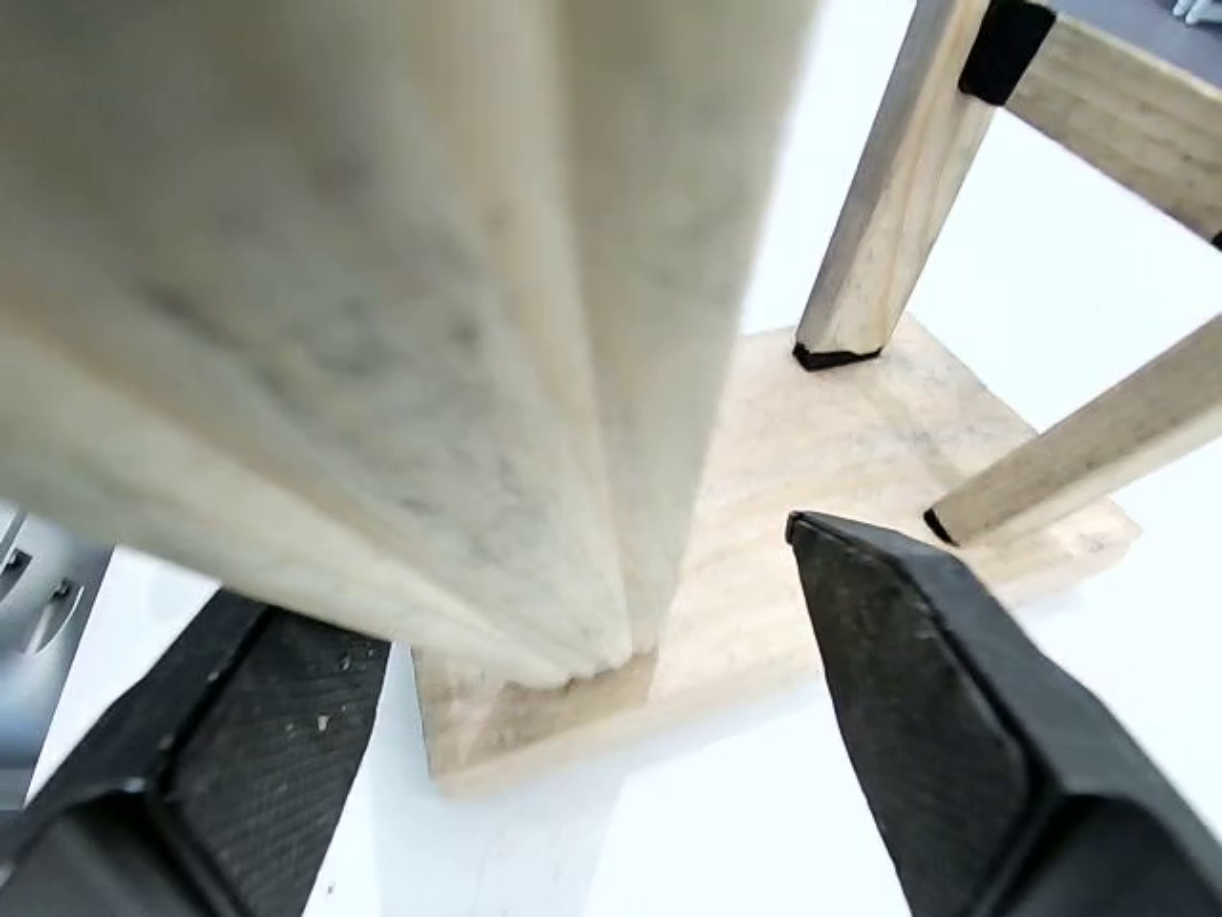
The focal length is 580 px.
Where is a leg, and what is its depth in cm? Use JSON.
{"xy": [930, 125], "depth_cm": 17.4}
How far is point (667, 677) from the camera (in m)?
0.158
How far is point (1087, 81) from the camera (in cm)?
14.6
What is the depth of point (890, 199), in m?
0.191
